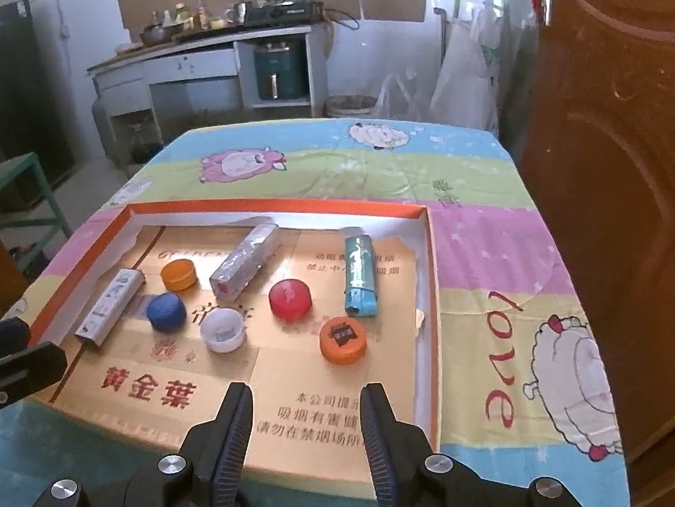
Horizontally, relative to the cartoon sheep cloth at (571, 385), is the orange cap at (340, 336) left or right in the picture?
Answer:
left
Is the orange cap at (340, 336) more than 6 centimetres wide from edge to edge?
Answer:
no
